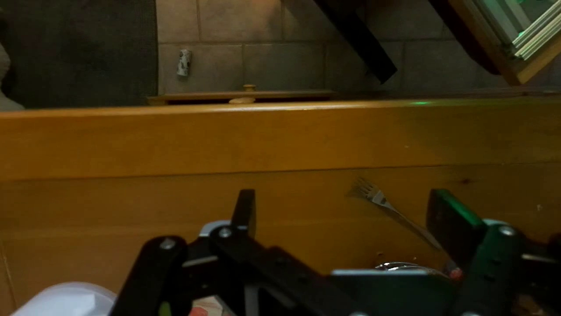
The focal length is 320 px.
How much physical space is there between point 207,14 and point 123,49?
32.1 centimetres

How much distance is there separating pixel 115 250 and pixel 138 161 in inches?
5.21

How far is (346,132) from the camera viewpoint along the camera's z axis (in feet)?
1.364

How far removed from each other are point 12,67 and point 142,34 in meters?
0.467

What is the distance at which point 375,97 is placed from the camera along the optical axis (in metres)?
1.215

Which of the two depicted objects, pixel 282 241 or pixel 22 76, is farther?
pixel 22 76

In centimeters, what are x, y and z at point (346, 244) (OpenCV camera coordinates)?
(9.2, 12.1, 45.9)

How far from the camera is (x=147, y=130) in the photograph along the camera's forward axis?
0.399 metres

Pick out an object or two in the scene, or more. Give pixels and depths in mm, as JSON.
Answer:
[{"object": "fork", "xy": [377, 198], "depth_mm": 441}]

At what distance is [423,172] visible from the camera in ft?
1.435

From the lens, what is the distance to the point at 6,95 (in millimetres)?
1145

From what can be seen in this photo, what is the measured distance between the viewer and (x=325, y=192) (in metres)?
0.437

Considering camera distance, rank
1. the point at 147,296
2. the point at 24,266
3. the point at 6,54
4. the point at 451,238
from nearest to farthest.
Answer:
the point at 147,296
the point at 451,238
the point at 24,266
the point at 6,54

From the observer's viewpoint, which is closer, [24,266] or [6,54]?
[24,266]

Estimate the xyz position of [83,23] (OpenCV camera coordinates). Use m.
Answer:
(-0.688, -0.470, 1.111)

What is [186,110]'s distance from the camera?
39.9cm

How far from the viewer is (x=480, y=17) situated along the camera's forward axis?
0.494 metres

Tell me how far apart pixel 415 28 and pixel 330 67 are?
0.341 metres
